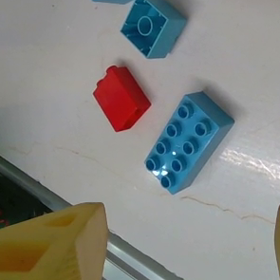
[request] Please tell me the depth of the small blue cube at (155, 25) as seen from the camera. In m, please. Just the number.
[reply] 0.243
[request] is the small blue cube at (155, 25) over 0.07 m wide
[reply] no
